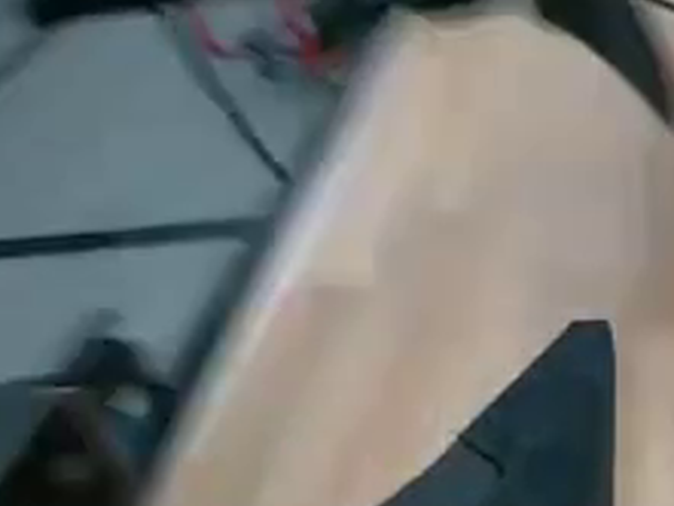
Input: what is distance of pixel (346,297) to the camera
Measure in centimetres. Number only.
Output: 35.7
Input: depth check: pixel (138,138) vs pixel (294,470), which is farther
Output: pixel (138,138)
Input: How much distance separates the camera from pixel (193,150), in centimetres? Number only.
Output: 214.2
Input: What's the distance between pixel (193,150) and pixel (32,147), in centimetres? Number only.
Output: 44.5
Input: camera to pixel (388,108) distance pls
Measure in centimetres. Number only.
Output: 46.2
Input: camera to pixel (602,172) distance pls
Measure in centimetres. Number only.
Output: 36.7
Input: I'd like to know the distance between pixel (294,470) and pixel (138,138). Measure in centimetres. Number only.
Output: 203.7
